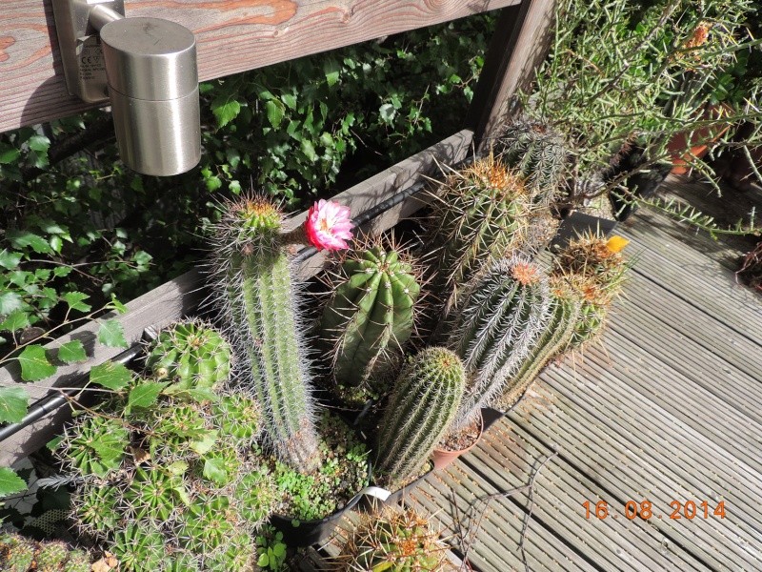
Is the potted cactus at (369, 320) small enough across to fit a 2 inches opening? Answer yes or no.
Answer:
no
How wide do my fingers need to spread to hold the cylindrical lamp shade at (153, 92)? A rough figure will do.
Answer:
about 3 inches
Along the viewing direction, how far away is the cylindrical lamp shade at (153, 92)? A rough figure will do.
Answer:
about 25 inches
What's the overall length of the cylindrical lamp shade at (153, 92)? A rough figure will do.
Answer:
about 5 inches
